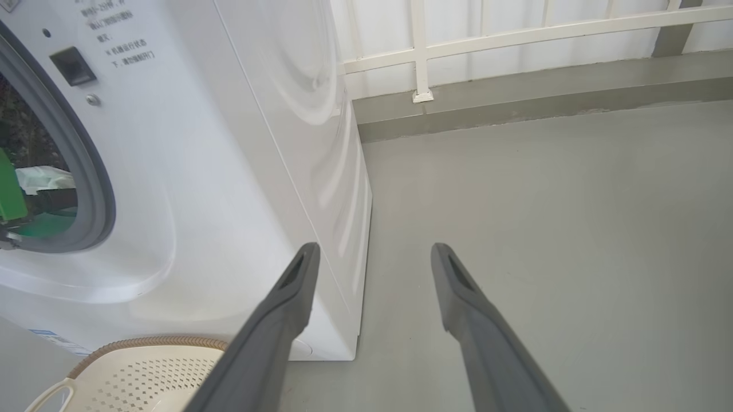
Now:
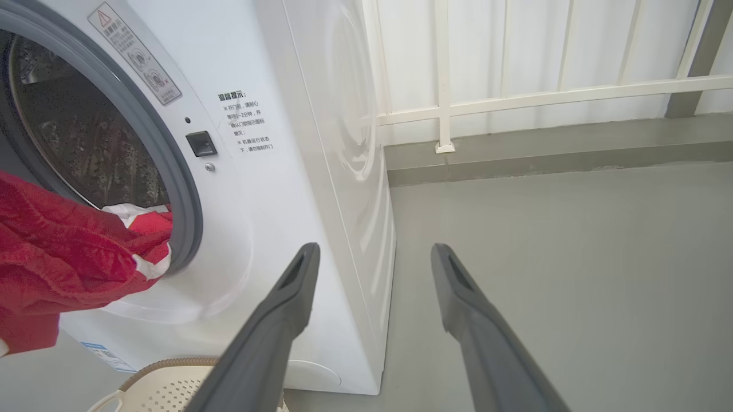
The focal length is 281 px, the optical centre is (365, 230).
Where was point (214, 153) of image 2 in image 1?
[92, 79]
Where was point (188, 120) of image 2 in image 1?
[47, 33]
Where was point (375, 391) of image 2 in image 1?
[351, 357]
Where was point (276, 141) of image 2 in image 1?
[157, 47]
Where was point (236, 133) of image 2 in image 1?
[100, 37]
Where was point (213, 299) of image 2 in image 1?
[151, 272]
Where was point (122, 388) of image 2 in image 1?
[71, 375]
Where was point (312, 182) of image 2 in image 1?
[223, 108]
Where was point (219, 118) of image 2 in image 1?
[72, 18]
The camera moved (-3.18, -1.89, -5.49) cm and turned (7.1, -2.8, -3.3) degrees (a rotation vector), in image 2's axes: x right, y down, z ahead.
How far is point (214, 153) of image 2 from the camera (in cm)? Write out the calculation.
Same point in image 1: (92, 79)
Lens distortion: too large to triangulate
Depth by eye ≈ 25.7 cm
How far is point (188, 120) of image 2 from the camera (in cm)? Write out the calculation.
Same point in image 1: (47, 33)
Lens distortion: too large to triangulate
Depth by eye ≈ 24.5 cm
